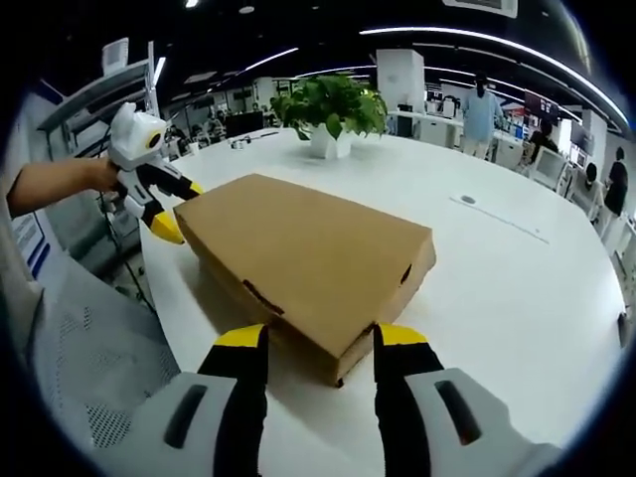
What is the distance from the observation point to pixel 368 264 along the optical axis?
0.462 feet

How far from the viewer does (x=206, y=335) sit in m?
0.201

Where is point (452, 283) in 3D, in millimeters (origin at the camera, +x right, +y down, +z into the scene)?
(177, 65, 232)

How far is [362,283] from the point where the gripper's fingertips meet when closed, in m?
0.029

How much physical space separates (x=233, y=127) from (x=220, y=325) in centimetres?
312.8

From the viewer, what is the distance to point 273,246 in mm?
164

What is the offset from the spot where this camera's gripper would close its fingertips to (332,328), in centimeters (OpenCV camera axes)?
(-0.4, -0.6, -2.5)

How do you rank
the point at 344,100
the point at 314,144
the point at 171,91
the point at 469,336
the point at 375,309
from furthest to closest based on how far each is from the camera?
the point at 171,91 > the point at 314,144 > the point at 344,100 > the point at 469,336 > the point at 375,309

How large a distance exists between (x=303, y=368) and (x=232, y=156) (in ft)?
3.114

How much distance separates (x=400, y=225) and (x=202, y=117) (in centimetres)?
703.0

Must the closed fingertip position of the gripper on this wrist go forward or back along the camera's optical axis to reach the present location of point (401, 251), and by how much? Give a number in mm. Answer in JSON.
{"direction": "forward", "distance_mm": 23}

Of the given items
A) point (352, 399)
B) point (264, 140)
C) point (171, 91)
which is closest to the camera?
point (352, 399)

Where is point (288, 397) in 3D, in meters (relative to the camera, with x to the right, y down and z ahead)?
(-0.028, 0.149, 0.147)

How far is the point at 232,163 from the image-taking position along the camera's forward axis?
0.777m

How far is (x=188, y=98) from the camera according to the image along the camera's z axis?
4470 millimetres

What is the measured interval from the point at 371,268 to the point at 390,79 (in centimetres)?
586.5

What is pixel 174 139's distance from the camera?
3958 millimetres

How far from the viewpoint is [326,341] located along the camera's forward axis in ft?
0.317

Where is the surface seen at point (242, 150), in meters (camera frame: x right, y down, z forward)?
(-0.385, -0.428, 0.954)

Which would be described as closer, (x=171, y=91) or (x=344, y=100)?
(x=344, y=100)

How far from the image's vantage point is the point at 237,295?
0.151 m

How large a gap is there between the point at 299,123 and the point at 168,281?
1.966 ft

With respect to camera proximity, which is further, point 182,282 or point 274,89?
point 274,89

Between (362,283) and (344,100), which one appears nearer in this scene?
(362,283)

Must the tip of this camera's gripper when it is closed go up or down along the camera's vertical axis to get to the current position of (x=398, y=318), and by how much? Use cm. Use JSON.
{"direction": "down", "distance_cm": 3.7}

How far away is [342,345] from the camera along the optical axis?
9.5 centimetres

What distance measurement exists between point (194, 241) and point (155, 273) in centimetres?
18.9
